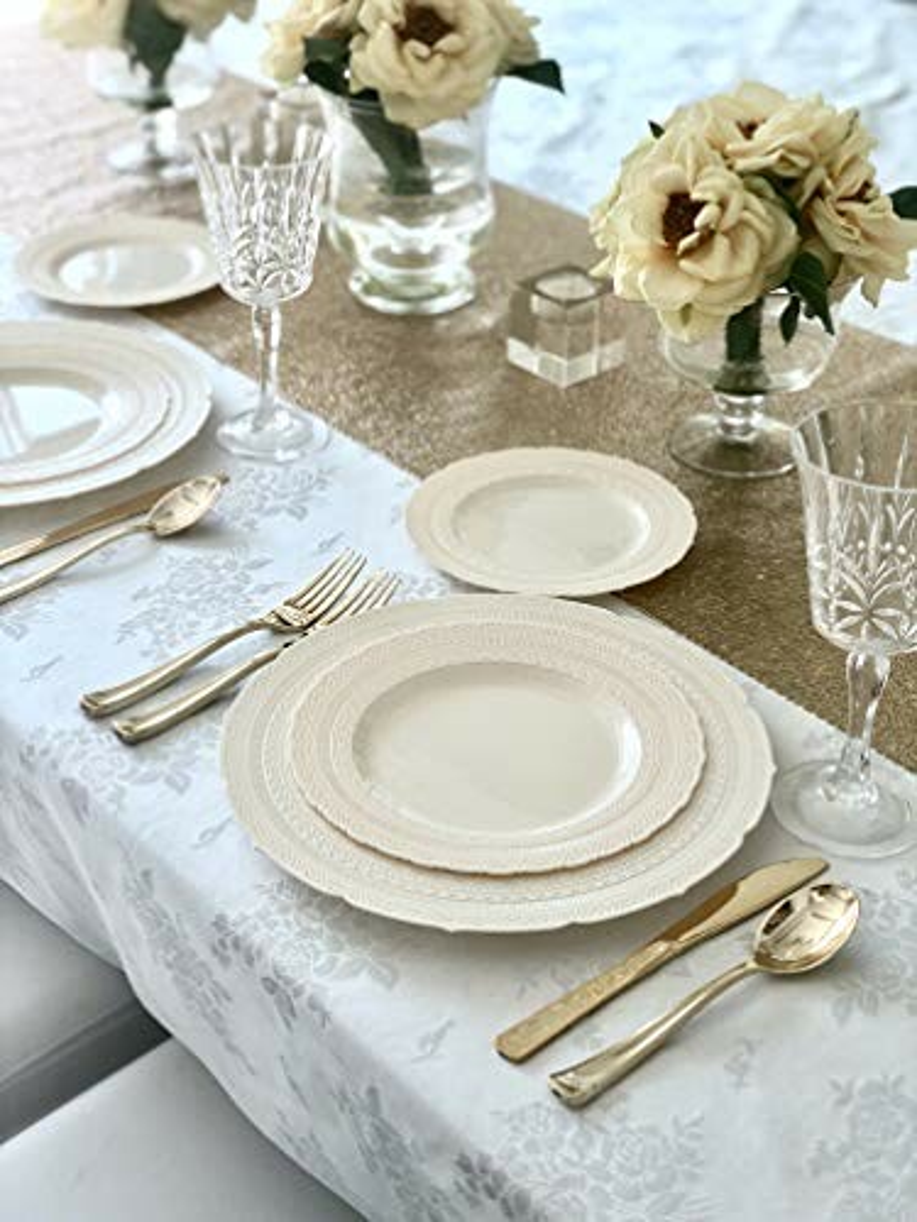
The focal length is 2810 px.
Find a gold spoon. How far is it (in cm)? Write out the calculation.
Position in the image: (771, 954)
Edge pixels: (558, 1098), (857, 895)
Apparent span = √((857 - 558)² + (1098 - 895)²) = 361 px
Physical span ≈ 15.6 cm
Depth = focal length · physical span / apparent span = 2810 · 15.6 / 361 = 121.4 cm
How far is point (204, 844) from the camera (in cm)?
127.6
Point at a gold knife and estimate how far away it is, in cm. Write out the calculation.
Position in the image: (661, 951)
Edge pixels: (500, 1052), (820, 859)
Apparent span = √((820 - 500)² + (1052 - 859)²) = 374 px
Physical span ≈ 16.1 cm
Depth = focal length · physical span / apparent span = 2810 · 16.1 / 374 = 121.0 cm
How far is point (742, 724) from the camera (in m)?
1.32
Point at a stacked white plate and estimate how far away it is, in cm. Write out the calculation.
Position in the image: (497, 763)
Edge pixels: (223, 758), (771, 768)
Apparent span = √((771 - 223)² + (768 - 758)²) = 548 px
Physical span ≈ 25.3 cm
Depth = focal length · physical span / apparent span = 2810 · 25.3 / 548 = 129.7 cm
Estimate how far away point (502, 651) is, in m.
1.37
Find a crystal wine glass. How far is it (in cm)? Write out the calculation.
Position in the image: (265, 255)
Edge pixels: (260, 111), (272, 460)
Apparent span = √((272 - 260)² + (460 - 111)²) = 349 px
Physical span ≈ 19.6 cm
Depth = focal length · physical span / apparent span = 2810 · 19.6 / 349 = 157.8 cm
